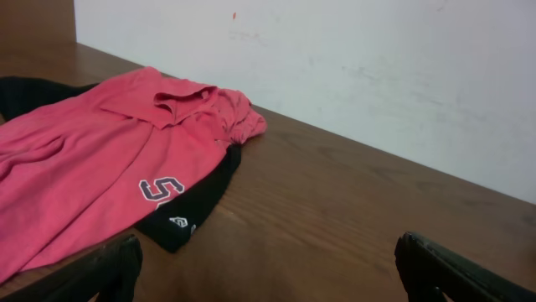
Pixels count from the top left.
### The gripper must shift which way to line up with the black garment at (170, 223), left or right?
Left, judging by the image.

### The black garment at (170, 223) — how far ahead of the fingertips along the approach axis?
14.8 cm.

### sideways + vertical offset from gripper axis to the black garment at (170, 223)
It's 10.3 cm to the left and 11.8 cm down.

